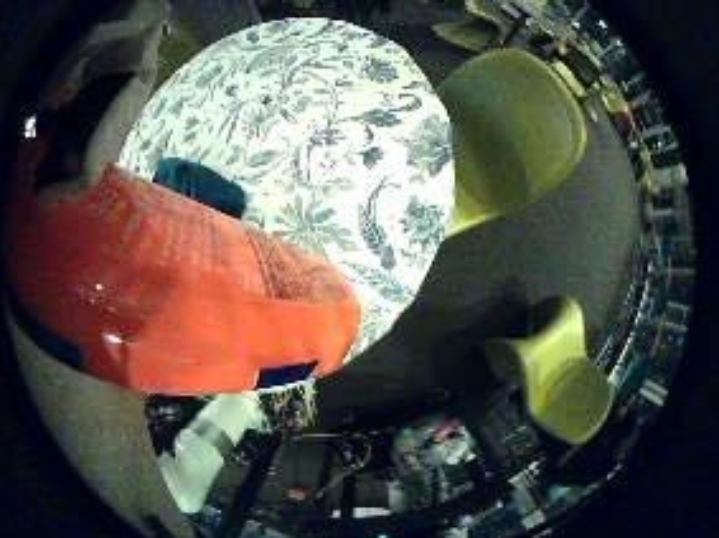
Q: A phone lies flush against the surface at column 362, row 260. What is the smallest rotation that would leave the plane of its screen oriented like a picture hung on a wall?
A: 90 degrees
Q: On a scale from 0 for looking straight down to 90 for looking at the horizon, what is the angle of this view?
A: 5 degrees
